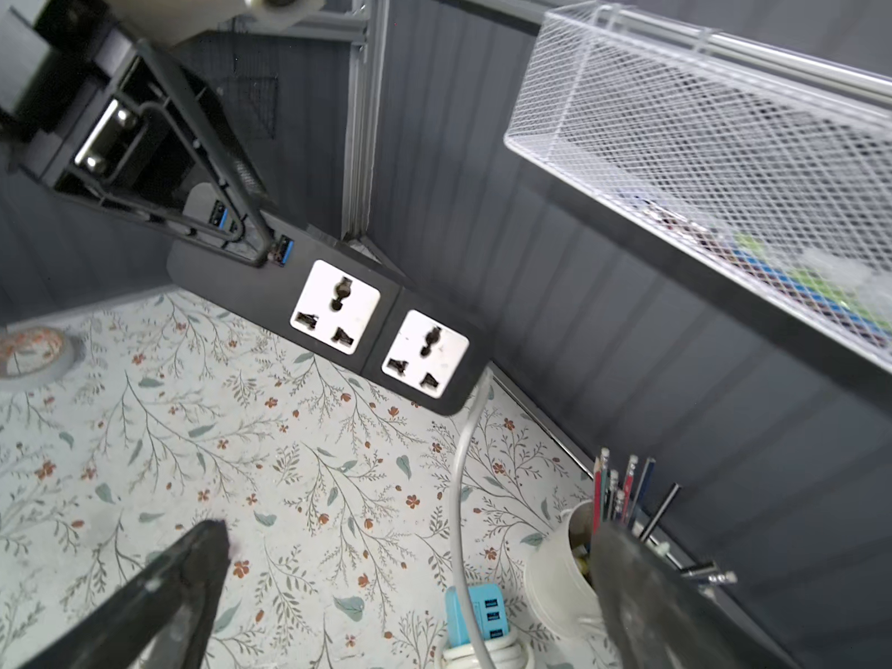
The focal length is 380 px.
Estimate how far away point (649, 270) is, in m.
0.434
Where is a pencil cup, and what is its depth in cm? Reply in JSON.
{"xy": [562, 597], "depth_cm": 36.5}
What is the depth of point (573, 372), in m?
0.560
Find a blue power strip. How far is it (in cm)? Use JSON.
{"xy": [488, 600], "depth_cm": 35.7}
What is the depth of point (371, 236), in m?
0.907
